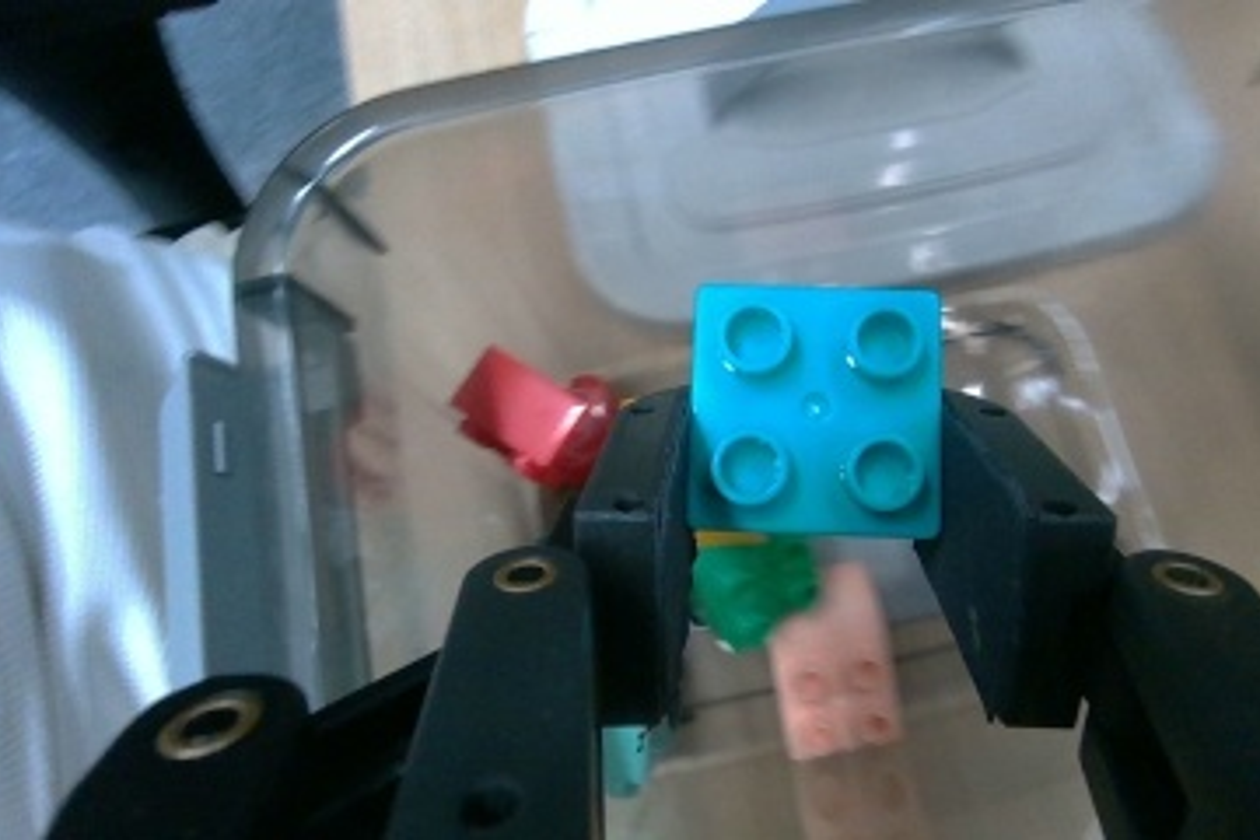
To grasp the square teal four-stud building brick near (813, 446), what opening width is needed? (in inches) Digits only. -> 1.3
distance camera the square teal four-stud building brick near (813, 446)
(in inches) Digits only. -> 4.0
